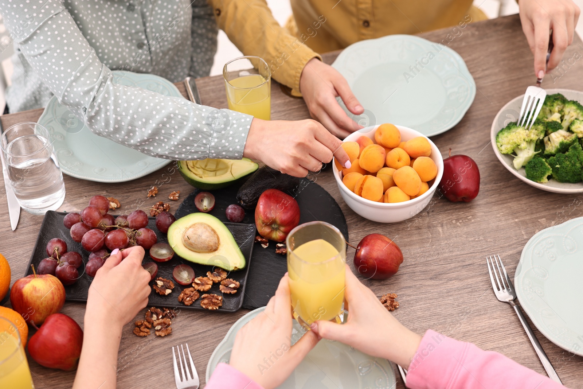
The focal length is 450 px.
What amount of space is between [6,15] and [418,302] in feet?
3.68

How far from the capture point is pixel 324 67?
51.9 inches

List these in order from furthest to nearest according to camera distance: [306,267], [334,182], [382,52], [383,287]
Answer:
[382,52] > [334,182] > [383,287] > [306,267]

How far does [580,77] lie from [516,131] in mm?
426

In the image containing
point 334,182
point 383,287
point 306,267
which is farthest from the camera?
point 334,182

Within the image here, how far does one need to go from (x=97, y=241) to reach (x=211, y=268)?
25 cm

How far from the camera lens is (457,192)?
41.8 inches

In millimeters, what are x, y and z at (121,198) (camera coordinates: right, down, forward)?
(-435, 10, 1144)

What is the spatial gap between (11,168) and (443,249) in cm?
101

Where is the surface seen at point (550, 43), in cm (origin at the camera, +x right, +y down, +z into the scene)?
(76, -44, 131)

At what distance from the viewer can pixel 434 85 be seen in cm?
136

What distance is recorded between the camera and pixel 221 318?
2.99ft

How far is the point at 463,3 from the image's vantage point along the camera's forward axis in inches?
69.6

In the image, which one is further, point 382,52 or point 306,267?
point 382,52

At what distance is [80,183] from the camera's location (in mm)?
1174

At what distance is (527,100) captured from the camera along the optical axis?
3.93 ft

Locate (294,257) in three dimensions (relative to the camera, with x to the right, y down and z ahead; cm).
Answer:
(1, 11, 75)

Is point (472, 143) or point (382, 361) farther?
point (472, 143)

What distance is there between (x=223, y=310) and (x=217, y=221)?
209mm

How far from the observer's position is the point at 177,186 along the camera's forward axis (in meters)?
1.17

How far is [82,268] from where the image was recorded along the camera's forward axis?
967 mm

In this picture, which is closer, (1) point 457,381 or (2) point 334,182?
(1) point 457,381

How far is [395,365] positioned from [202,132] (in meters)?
0.66
